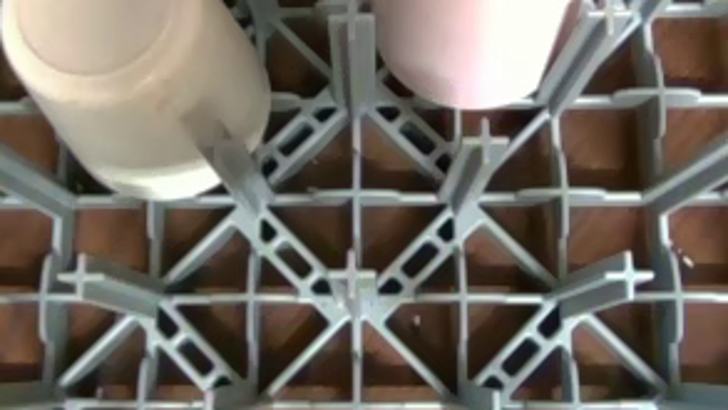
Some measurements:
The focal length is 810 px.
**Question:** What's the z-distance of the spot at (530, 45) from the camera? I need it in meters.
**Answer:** That's 0.263 m.

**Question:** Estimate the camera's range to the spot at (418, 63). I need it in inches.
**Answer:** Close to 11.1 in.

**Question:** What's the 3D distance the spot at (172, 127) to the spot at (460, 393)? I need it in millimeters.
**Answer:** Approximately 141 mm.

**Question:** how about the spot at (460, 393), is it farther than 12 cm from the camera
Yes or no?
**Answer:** yes

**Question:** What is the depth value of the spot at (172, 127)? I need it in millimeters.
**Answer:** The depth is 242 mm.

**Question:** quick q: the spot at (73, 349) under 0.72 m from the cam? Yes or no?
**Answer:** yes

